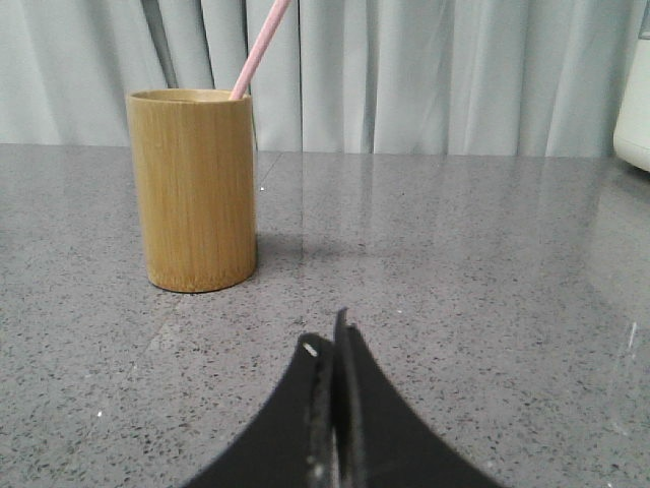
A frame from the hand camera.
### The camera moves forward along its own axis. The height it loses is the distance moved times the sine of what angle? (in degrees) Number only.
23

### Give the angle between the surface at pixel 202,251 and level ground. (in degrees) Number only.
89

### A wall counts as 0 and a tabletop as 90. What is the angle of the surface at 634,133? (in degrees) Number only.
5

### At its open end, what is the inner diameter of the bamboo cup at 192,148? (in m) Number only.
0.074

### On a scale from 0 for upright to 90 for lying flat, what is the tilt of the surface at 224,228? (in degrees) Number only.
1

